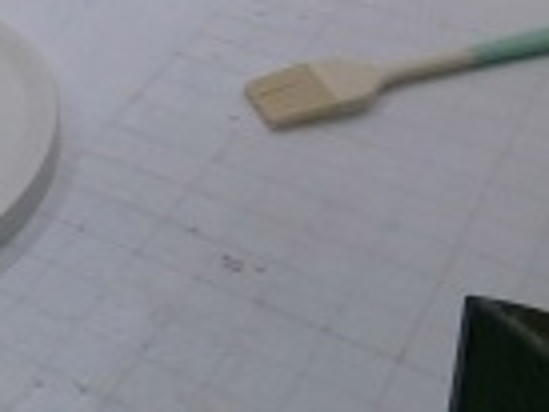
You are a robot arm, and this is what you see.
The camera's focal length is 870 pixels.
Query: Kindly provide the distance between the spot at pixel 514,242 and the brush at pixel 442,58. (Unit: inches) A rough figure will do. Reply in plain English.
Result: Just about 4in.
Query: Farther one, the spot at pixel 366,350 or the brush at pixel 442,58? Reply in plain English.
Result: The brush at pixel 442,58 is the more distant one.
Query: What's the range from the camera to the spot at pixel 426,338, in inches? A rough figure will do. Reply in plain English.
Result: Looks like 11in.
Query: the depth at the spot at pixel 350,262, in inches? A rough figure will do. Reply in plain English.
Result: It's 12in away.
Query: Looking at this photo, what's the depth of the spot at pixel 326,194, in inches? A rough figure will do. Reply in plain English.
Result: Approximately 13in.
